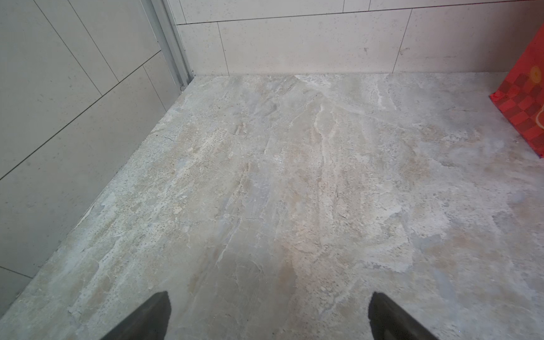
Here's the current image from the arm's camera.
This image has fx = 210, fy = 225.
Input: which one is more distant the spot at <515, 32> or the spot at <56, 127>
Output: The spot at <515, 32>.
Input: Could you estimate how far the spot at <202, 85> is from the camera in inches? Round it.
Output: 16 in.
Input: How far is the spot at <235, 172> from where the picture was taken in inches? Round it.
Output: 9 in.
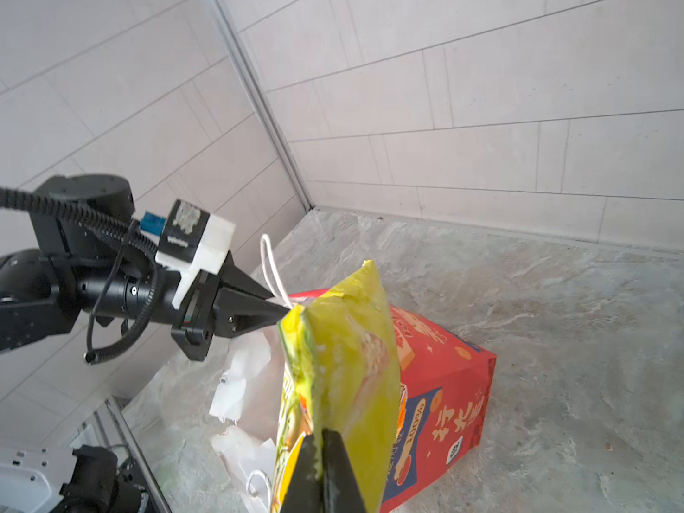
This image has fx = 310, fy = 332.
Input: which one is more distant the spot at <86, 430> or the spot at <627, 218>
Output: The spot at <86, 430>.
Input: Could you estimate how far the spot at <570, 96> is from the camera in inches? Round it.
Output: 19 in.
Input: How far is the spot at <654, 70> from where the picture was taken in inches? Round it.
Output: 16 in.
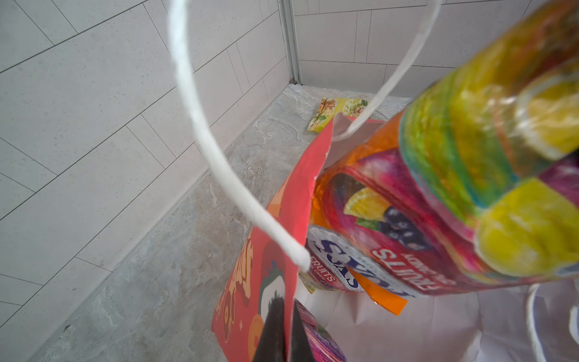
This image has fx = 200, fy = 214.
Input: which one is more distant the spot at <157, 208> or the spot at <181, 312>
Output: The spot at <157, 208>.
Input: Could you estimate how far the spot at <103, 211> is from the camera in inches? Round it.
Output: 17 in.
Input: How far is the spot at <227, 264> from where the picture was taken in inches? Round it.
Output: 16 in.
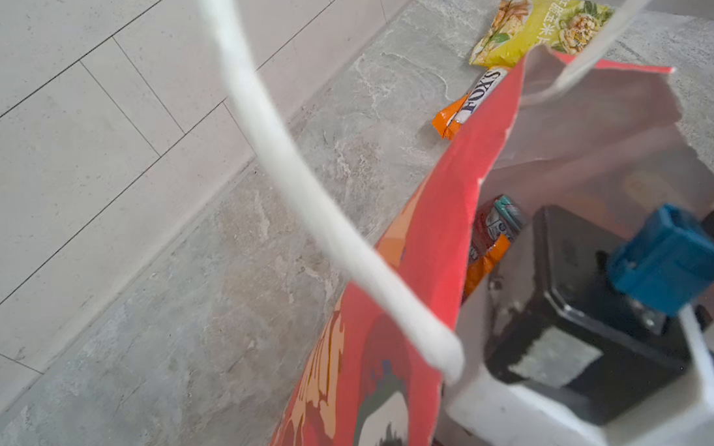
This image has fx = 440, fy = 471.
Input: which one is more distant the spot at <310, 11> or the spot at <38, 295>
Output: The spot at <310, 11>.
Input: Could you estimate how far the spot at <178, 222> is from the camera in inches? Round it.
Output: 22 in.
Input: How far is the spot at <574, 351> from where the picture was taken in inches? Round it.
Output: 3 in.
